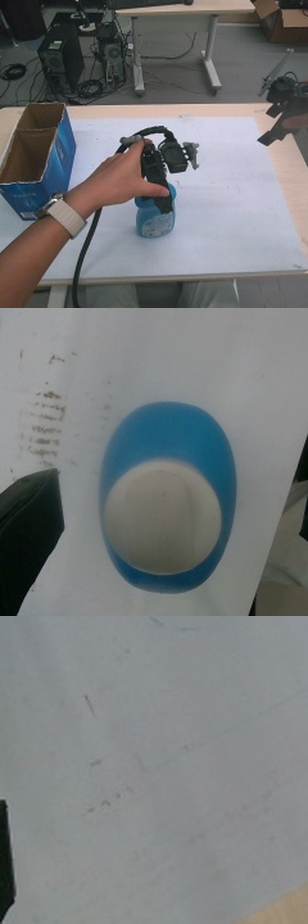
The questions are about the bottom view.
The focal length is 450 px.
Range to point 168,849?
304 mm
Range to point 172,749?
307 mm
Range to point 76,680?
303 mm
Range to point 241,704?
314 mm
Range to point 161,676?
309 mm
